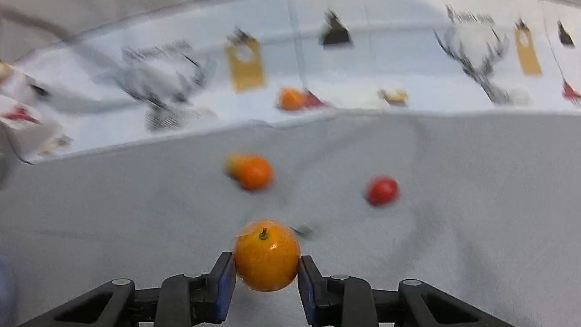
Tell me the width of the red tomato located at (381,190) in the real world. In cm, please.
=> Somewhere near 3.5 cm.
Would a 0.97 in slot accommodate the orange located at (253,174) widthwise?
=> No.
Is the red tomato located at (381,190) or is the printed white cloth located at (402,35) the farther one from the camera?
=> The farther one is the printed white cloth.
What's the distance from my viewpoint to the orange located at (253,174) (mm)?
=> Estimated at 351 mm.
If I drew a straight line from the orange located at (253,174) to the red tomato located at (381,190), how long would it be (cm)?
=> Somewhere around 13.4 cm.
